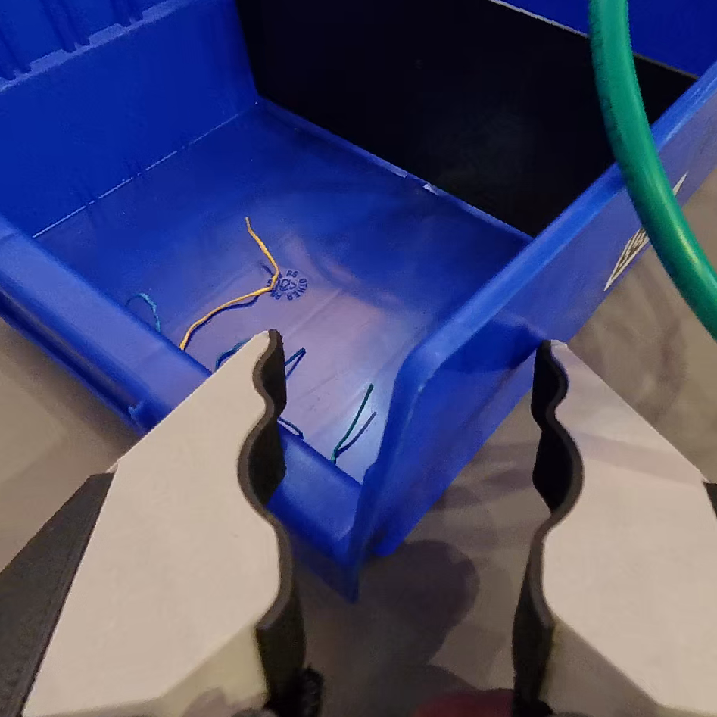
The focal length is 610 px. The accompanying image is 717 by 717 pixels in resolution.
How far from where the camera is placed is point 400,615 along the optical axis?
0.155 m

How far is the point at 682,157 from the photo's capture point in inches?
5.66

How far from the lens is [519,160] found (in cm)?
21.0

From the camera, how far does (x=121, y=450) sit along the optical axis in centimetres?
19.3

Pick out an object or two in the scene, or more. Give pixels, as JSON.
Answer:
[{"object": "green ethernet cord", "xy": [618, 70]}]

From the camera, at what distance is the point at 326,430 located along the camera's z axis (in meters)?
0.187

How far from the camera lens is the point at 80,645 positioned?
0.068 m

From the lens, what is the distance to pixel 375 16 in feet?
0.706
